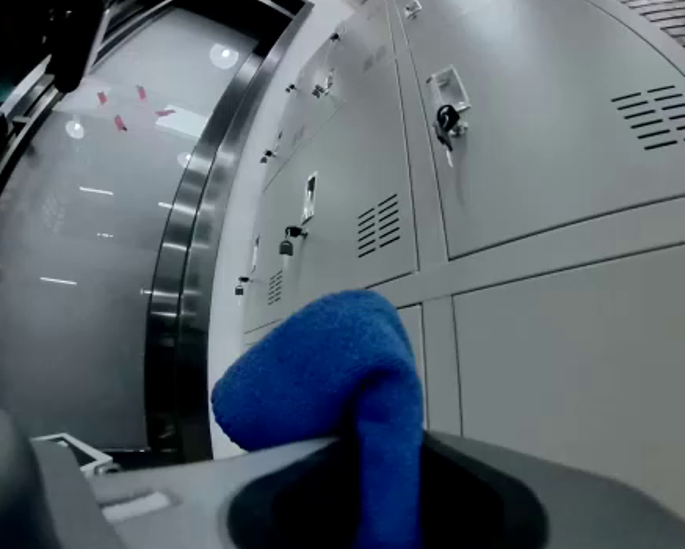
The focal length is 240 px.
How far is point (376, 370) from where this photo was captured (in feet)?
0.268

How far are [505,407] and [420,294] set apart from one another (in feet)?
0.384

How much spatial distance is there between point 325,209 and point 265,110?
869mm

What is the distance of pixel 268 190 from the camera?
0.721 metres

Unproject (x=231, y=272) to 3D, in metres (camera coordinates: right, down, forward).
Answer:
(-0.325, -0.013, 0.689)

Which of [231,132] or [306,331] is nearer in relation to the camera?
[306,331]

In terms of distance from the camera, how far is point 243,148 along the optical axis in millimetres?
835

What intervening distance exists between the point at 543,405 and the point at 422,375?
9.9 centimetres

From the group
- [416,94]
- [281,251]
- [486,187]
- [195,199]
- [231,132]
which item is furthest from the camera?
[231,132]

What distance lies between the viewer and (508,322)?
0.136 metres

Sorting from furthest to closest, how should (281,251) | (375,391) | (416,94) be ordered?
(281,251) > (416,94) > (375,391)

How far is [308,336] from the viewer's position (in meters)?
0.093

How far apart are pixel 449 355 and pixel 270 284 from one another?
425 mm

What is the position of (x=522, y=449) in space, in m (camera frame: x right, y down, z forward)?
(0.116, 0.114, 0.100)

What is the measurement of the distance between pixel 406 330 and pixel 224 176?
802 millimetres

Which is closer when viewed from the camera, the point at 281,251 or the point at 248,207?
the point at 281,251

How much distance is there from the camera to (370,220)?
0.289 metres

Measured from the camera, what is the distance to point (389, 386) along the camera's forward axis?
81 millimetres

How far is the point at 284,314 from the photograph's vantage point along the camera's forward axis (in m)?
0.425

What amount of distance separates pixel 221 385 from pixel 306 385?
0.040 metres

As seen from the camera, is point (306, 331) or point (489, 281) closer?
point (306, 331)

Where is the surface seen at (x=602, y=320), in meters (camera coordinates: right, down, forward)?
(0.152, 0.021, 0.087)

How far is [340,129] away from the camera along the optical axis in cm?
43.5
